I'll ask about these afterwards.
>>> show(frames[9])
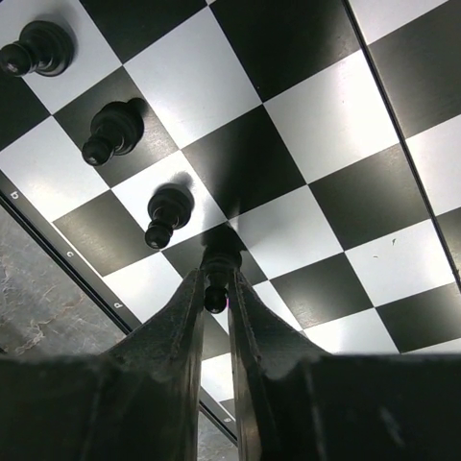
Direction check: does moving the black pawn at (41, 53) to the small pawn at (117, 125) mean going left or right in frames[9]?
Right
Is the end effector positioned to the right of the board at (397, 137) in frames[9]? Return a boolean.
False
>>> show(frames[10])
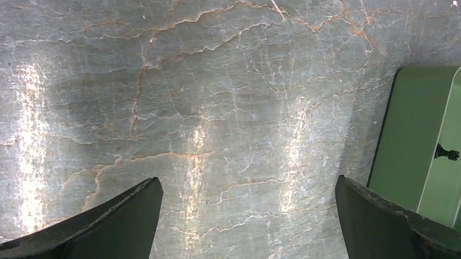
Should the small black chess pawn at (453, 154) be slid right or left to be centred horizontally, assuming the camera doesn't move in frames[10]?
Left
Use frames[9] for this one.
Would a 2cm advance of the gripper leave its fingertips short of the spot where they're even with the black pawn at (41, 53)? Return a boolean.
True
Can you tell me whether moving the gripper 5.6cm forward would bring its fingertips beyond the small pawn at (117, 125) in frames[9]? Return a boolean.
True
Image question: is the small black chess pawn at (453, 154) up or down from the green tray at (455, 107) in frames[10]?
Down
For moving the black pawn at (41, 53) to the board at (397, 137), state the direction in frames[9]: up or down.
Down
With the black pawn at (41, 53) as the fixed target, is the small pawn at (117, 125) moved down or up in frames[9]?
Up
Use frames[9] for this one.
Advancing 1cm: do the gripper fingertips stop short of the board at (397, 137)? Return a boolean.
True
